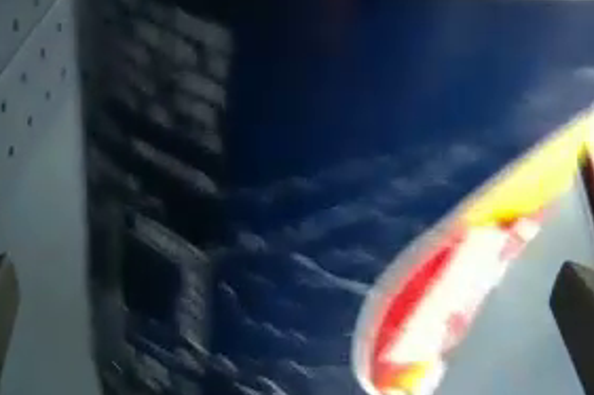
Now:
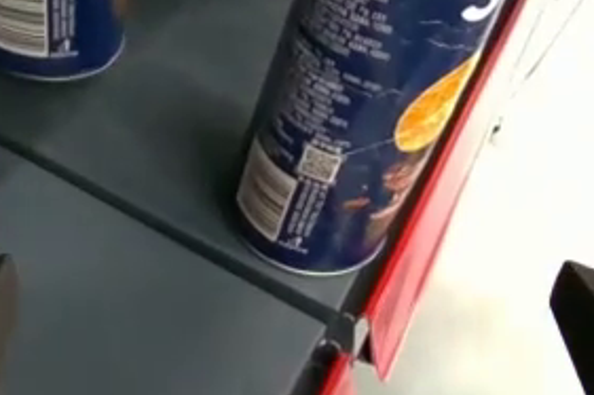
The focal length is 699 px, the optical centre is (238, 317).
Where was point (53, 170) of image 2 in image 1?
out of view
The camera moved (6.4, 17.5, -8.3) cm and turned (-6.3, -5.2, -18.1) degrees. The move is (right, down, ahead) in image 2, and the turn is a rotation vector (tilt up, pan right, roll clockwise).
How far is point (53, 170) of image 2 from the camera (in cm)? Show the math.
In image 1: out of view, so can't triangulate
Depth ≈ 27.2 cm
